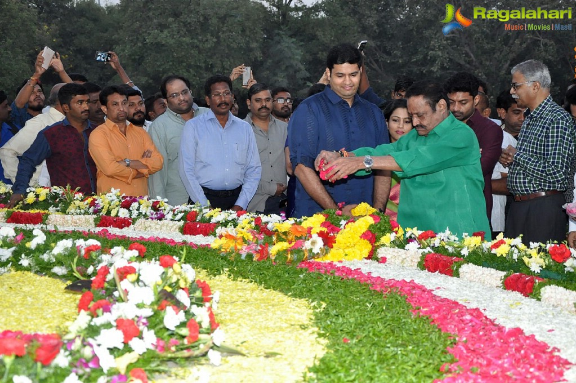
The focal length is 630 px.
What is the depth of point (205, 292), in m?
3.396
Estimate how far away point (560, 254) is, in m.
4.645
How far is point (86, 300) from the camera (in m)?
3.121
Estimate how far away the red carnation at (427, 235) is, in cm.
502.0
